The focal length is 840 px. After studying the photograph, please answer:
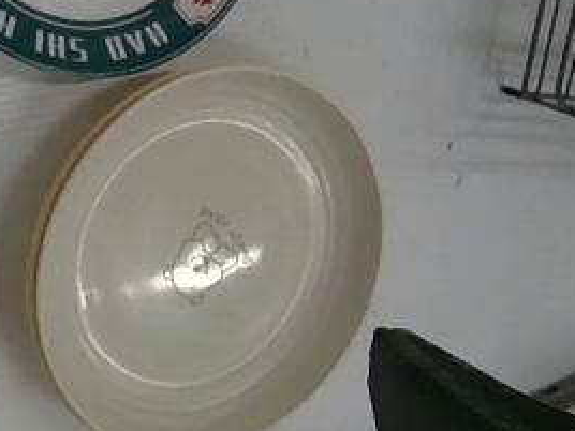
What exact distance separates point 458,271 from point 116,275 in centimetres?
25.5

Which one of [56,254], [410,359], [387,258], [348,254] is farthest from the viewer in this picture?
[387,258]

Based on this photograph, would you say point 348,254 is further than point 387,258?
No

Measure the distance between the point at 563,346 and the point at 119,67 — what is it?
44.9 cm

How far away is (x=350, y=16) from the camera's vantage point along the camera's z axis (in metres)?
0.463

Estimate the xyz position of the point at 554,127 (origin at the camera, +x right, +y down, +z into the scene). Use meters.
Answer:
(0.174, -0.058, 0.597)

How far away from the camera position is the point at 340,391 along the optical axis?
52.9 cm

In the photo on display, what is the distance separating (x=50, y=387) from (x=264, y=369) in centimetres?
12.1

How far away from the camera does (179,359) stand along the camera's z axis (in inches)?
17.33

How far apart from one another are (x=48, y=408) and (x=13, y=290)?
0.067 meters

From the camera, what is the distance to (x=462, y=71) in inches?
20.78

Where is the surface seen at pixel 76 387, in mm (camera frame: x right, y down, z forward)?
(-98, 80, 378)

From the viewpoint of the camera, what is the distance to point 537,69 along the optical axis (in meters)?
0.570

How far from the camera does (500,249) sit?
594 mm

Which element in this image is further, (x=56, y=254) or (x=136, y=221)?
(x=136, y=221)

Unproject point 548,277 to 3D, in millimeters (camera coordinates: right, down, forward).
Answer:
(184, 46, 638)

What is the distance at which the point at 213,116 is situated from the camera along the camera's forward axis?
0.410 metres

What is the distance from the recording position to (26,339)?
0.384m

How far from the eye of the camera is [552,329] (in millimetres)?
658

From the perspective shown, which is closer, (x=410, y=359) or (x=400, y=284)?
(x=410, y=359)

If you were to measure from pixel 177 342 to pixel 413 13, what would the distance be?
0.739 ft

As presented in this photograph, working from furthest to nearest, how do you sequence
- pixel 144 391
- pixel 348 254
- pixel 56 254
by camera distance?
pixel 348 254, pixel 144 391, pixel 56 254

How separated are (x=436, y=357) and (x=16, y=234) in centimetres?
28.1
